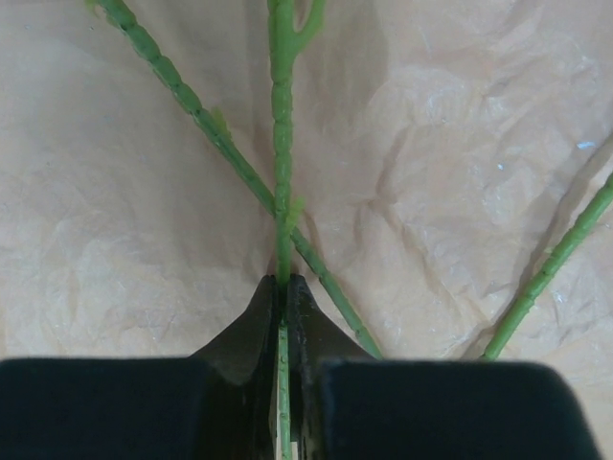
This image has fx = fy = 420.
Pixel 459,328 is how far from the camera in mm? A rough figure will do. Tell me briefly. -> Maybe 153 mm.
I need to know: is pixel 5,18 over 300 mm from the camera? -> no
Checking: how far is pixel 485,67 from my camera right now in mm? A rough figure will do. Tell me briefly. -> Maybe 127 mm.
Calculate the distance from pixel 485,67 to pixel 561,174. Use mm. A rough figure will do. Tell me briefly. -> They're about 43 mm apart.
